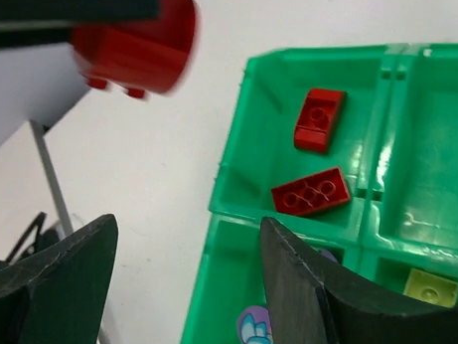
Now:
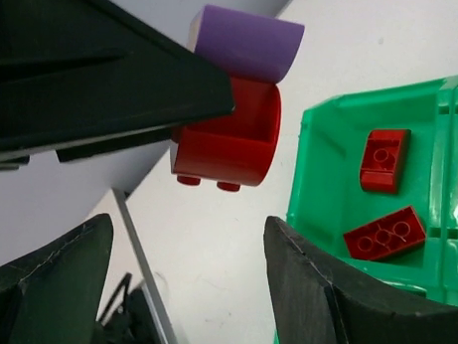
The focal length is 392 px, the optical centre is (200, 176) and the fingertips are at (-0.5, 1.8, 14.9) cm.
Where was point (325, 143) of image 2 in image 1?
[264, 95]
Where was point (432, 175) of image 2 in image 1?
[367, 137]
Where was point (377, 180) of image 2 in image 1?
[310, 138]
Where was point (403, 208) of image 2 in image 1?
[331, 168]
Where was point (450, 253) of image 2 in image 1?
[372, 214]
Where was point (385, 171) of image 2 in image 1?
[319, 130]
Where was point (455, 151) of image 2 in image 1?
[390, 116]
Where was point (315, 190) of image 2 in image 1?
[250, 141]
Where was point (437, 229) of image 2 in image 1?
[364, 190]
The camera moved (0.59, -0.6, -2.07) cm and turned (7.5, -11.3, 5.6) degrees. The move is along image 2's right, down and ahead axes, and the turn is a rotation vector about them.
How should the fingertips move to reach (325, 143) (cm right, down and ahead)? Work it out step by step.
Same point in image 1: (264, 95)
Lens distortion: small
With the camera's turn undone = (264, 95) rotated by (-7.5, 11.3, -5.6) degrees = (339, 135)
Shift in x = 339 - 325 = 14 px
Pixels from centre = 339 - 200 = 139 px
Depth = (focal length * move right - pixels from centre * move ahead) / shift = (392 * 0.59 - 139 * (-2.07)) / 14 = (231.28 - (-287.73)) / 14 = 519.01 / 14 = 37.1 cm
Right of the camera = (x - centre x) * depth / focal length = (325 - 200) * 37.1 / 392 = 11.8 cm
Down from the camera = (y - centre y) * depth / focal length = (143 - 176) * 37.1 / 392 = -3.1 cm
Offset = (right, down, depth) - fingertips = (11.8, -3.1, 37.1) - (-0.5, 1.8, 14.9) = (12.3, -4.9, 22.2) cm
Would the fingertips close on that exact spot? no
